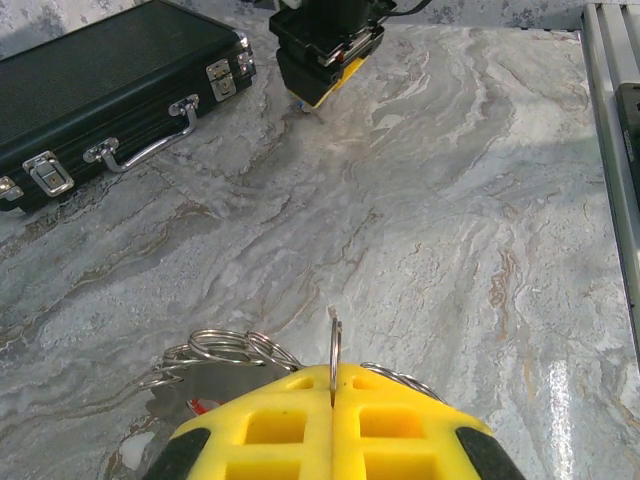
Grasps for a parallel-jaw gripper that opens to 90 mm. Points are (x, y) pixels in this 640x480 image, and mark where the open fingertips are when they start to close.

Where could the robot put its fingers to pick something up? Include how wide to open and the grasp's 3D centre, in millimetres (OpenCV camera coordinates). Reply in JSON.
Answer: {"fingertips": [[165, 340], [187, 370]], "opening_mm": 31, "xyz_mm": [-103, 80, 272]}

